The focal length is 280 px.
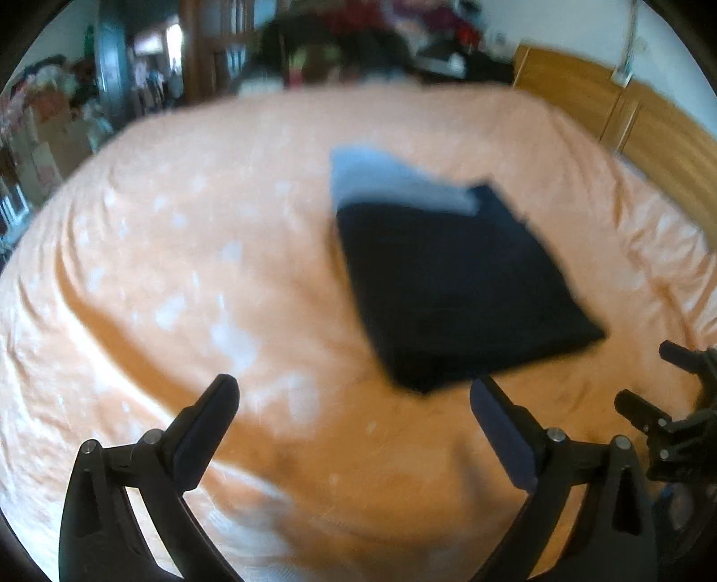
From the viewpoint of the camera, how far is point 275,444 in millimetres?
161

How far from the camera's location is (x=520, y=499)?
0.132 m

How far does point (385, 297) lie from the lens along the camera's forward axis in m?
0.226

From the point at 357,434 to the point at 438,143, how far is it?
24.53 inches

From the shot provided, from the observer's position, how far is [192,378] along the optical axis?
18.4cm

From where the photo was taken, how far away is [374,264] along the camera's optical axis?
0.815 feet

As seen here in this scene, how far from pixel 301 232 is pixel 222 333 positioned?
0.472ft

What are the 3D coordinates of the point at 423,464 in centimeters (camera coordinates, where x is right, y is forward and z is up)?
(4.5, 15.6, -11.0)

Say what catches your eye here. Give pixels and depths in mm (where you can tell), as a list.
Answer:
- honey-brown wooden headboard (628, 112)
- folded black garment (457, 287): 228 mm
- orange bedsheet (188, 278): 245 mm

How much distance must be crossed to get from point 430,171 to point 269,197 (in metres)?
0.305

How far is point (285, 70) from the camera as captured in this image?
1147 millimetres

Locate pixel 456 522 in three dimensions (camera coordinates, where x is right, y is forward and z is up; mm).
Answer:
(67, 127, -148)

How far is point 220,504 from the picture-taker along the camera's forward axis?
4.96 inches

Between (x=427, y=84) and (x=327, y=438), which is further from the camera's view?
(x=427, y=84)

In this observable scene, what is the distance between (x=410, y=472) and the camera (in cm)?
15.2

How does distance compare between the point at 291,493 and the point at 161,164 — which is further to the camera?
the point at 161,164

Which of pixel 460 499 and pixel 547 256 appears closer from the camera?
pixel 460 499

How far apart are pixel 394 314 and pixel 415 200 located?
16.5cm
